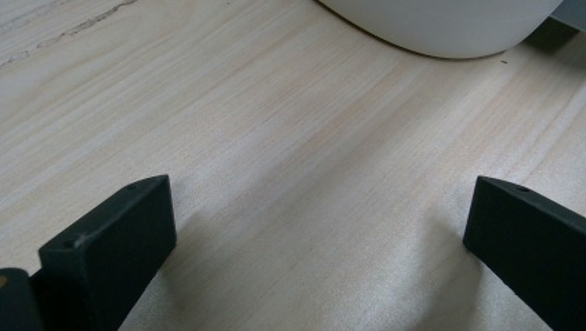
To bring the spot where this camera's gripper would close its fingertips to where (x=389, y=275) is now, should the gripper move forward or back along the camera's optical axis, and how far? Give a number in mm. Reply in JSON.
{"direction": "back", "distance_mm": 18}

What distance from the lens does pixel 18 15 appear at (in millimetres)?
149

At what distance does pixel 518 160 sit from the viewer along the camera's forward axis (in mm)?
113

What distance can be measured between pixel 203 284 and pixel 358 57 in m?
0.113

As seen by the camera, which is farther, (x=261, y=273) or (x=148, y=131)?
(x=148, y=131)

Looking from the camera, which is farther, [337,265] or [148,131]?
[148,131]

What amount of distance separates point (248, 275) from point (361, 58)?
10.4 cm

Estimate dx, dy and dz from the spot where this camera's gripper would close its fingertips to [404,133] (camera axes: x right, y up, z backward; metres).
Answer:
(0.035, 0.020, -0.006)

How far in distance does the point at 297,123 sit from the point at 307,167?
2.0 cm

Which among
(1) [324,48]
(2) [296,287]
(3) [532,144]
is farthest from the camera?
(1) [324,48]

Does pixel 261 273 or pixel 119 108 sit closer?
pixel 261 273

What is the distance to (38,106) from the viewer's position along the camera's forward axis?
0.410 feet

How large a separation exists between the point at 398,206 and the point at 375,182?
0.038ft

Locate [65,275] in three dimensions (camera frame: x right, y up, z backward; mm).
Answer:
(-40, -19, -52)

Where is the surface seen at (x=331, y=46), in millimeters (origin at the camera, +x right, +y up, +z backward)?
(18, 56, -140)

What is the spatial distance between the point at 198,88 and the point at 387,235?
96 millimetres

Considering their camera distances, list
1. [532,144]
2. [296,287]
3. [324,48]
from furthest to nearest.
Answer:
1. [324,48]
2. [532,144]
3. [296,287]

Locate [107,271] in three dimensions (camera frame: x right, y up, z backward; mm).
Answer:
(-36, -20, -57)

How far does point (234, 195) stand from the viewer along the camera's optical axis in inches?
4.24

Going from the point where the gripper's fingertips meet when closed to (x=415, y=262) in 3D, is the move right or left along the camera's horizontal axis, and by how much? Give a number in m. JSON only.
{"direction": "right", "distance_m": 0.030}

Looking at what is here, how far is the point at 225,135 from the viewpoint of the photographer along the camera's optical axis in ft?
0.389

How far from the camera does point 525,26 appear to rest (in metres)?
0.121

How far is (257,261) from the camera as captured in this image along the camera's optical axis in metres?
0.098

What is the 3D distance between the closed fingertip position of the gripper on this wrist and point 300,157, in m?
0.012

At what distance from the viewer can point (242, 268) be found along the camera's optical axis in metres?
0.097

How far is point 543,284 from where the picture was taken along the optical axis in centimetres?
6.5

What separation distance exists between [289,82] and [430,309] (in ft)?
0.327
